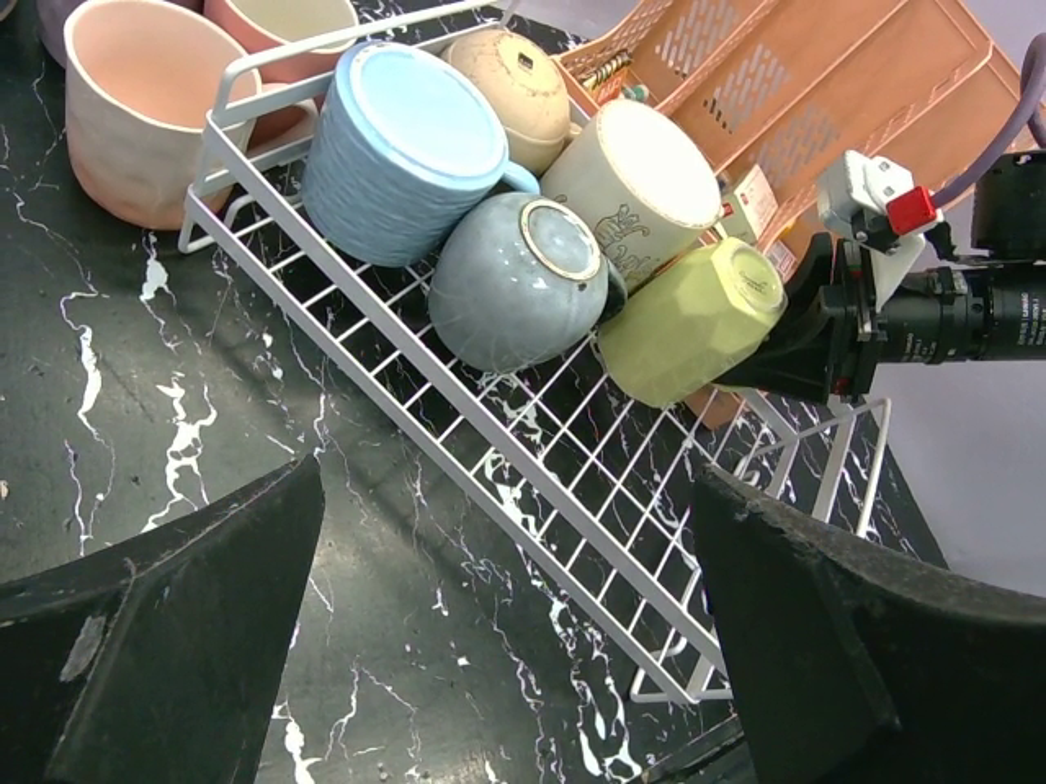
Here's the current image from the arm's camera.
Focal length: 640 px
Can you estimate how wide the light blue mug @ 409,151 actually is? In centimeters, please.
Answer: 11.8 cm
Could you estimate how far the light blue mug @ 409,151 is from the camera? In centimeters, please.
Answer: 31.8 cm
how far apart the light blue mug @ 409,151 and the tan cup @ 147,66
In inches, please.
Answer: 6.3 in
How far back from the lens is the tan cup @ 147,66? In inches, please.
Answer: 13.5 in
